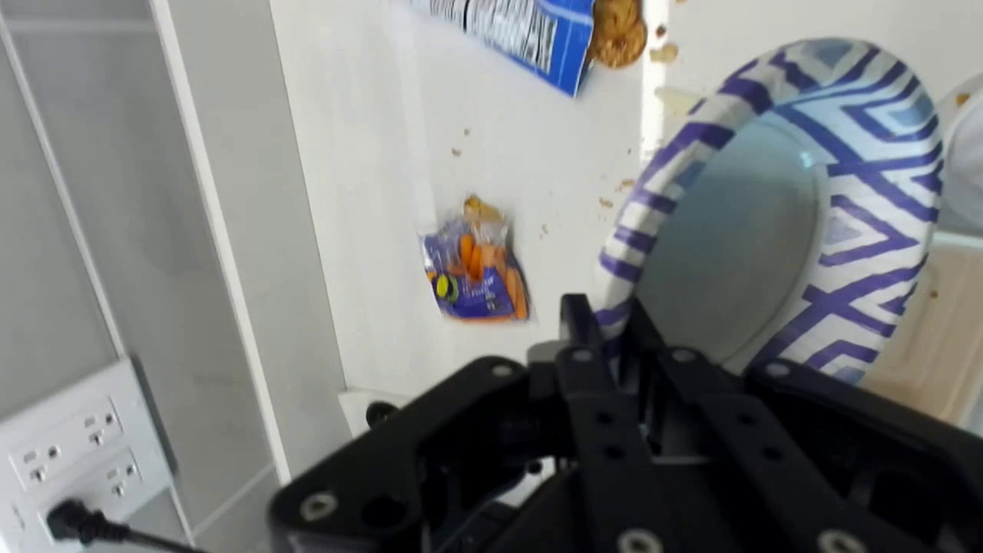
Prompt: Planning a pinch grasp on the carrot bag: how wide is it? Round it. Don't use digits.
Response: seven centimetres

